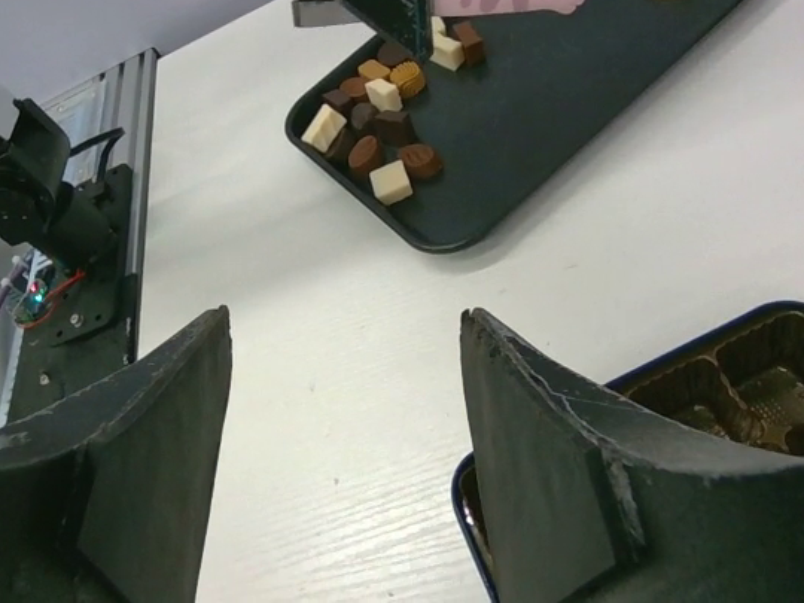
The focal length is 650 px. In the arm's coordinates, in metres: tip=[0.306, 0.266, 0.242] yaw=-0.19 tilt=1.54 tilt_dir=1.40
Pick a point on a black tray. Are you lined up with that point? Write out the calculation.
Black tray: pixel (509, 112)
Spot straight below the gripper: (518, 543)
Error right in the image ≈ 0.041 m
Error up in the image ≈ 0.302 m
Image right, in the arm's axes = (cos(yaw), sin(yaw)) = (cos(-0.19), sin(-0.19)) = (0.982, -0.189)
Image up, in the arm's axes = (-sin(yaw), cos(yaw)) = (0.189, 0.982)
Move = error right × image right + error up × image up = 0.041 × (0.982, -0.189) + 0.302 × (0.189, 0.982) = (0.097, 0.289) m
Target = tip + move = (0.306, 0.266) + (0.097, 0.289) = (0.403, 0.555) m
Length of the move = √(0.097² + 0.289²) = 0.305 m
Lined up (within 0.02 m)? 0.305 ≥ 0.02, so no
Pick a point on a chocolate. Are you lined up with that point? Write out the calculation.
Chocolate: pixel (392, 122)
Spot straight below the gripper: (518, 543)
Error right in the image ≈ -0.047 m
Error up in the image ≈ 0.305 m
Image right, in the arm's axes = (cos(yaw), sin(yaw)) = (cos(-0.19), sin(-0.19)) = (0.982, -0.189)
Image up, in the arm's axes = (-sin(yaw), cos(yaw)) = (0.189, 0.982)
Move = error right × image right + error up × image up = -0.047 × (0.982, -0.189) + 0.305 × (0.189, 0.982) = (0.011, 0.308) m
Target = tip + move = (0.306, 0.266) + (0.011, 0.308) = (0.317, 0.574) m
Length of the move = √(0.011² + 0.308²) = 0.308 m
Lined up (within 0.02 m)? 0.308 ≥ 0.02, so no
